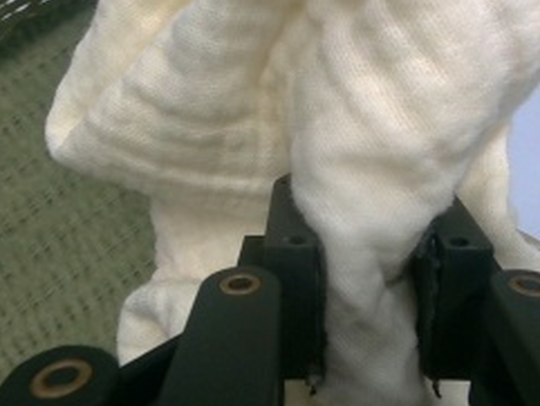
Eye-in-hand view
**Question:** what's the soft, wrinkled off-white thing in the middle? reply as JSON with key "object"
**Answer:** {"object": "cloth"}

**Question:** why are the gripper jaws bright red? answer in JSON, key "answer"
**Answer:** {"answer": "The gripper jaws aren't red, they're black or very dark."}

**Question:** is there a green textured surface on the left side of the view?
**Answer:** Yes, there is.

**Question:** Find the distance between the surface at (x=464, y=238) and the camera. Report lengths in millimetres.
**Answer:** 82

**Question:** how far is it the cream knitted cloth at (x=343, y=124) to the surface at (x=464, y=238)
Report lengths in millimetres.
**Answer:** 29

